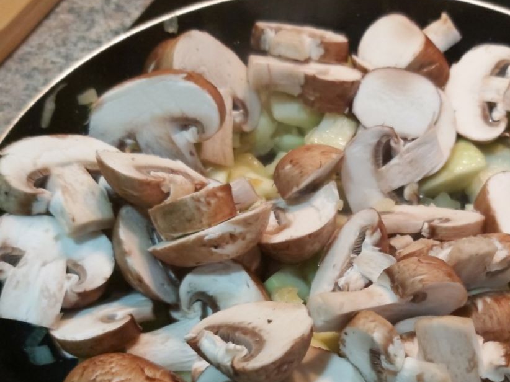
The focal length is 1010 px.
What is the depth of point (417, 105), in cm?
41.5
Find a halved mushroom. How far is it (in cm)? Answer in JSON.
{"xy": [394, 295], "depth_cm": 33.5}
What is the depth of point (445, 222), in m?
0.378
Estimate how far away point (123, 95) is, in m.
0.383
